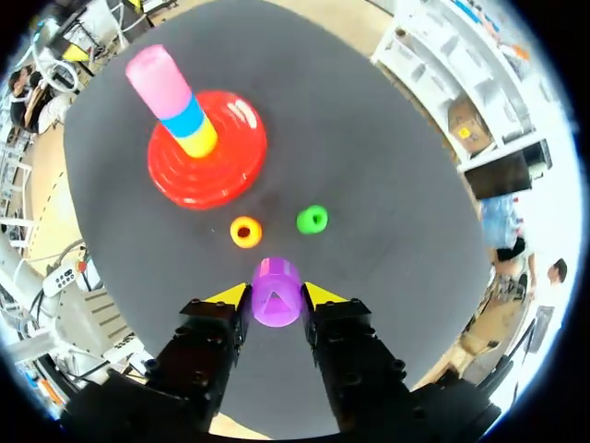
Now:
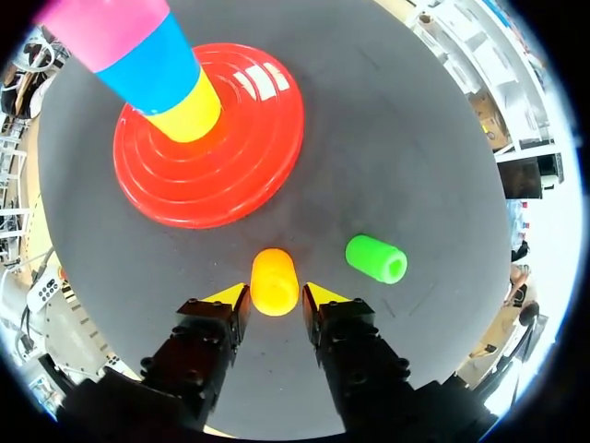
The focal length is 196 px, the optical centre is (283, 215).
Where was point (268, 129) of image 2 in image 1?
[243, 148]
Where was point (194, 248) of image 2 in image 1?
[199, 221]
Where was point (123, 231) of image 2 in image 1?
[150, 214]
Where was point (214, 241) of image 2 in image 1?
[212, 216]
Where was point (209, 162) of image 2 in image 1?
[210, 168]
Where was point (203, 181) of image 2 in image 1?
[207, 178]
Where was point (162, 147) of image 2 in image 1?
[183, 160]
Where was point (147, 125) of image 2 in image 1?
[173, 144]
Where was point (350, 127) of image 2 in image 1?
[297, 143]
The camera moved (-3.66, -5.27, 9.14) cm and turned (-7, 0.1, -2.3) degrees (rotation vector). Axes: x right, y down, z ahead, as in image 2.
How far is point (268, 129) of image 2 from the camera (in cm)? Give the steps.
In image 1: (243, 148)
Lens distortion: too large to triangulate
Depth ≈ 12.7 cm
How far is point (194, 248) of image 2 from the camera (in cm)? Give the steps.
In image 1: (199, 221)
Lens distortion: too large to triangulate
Depth ≈ 14.8 cm
